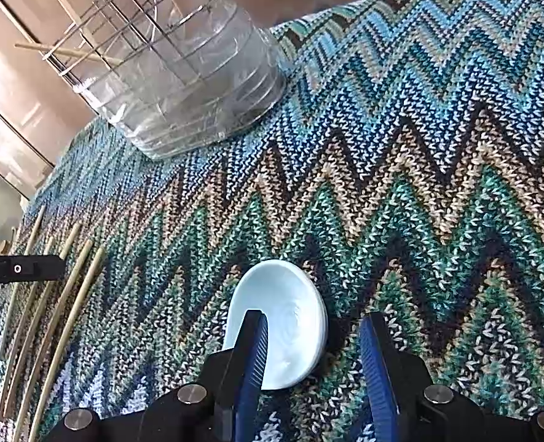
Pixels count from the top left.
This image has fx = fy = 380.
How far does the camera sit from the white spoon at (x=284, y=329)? ~143 mm.
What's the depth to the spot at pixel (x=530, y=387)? ~95 mm.
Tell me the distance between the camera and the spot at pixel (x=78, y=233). ~320 mm.
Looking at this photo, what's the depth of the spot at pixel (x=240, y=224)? ~210 mm.
